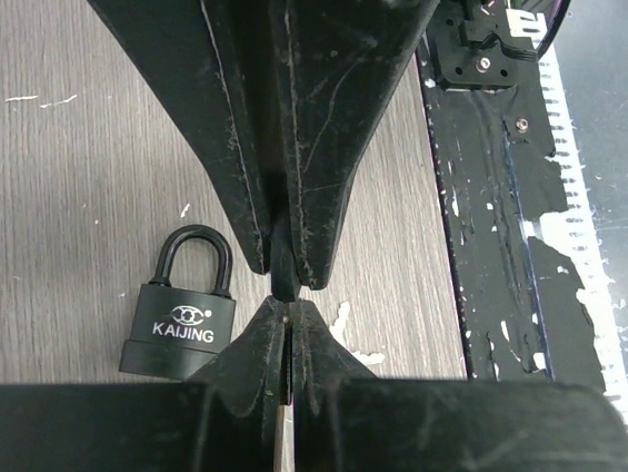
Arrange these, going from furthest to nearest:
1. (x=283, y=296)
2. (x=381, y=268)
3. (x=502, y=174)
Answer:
1. (x=502, y=174)
2. (x=381, y=268)
3. (x=283, y=296)

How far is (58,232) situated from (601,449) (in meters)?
0.286

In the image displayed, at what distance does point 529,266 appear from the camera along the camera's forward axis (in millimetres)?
354

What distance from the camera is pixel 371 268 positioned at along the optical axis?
1.045ft

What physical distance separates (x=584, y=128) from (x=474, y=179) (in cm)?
11.9

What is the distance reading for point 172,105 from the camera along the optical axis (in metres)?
0.072

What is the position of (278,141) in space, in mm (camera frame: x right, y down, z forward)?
(-6, -16, 82)

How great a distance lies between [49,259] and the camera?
261 mm

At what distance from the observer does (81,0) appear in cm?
30.0

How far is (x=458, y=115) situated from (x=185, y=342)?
0.257m

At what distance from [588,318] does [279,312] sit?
0.319m

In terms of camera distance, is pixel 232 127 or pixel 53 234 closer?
pixel 232 127

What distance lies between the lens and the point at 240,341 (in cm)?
10.3

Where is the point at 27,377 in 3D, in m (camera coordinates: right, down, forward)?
(-0.152, 0.075, 0.245)

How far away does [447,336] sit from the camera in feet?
1.063

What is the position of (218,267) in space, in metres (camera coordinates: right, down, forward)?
(-0.056, 0.019, 0.278)

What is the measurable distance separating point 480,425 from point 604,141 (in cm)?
44.2

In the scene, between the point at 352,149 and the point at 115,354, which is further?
the point at 115,354

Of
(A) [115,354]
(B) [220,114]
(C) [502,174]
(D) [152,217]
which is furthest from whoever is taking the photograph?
(C) [502,174]

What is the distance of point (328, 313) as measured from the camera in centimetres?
30.3

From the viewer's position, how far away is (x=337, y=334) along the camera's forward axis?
302 mm

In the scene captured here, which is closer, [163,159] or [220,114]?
[220,114]

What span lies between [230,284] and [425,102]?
7.80 inches
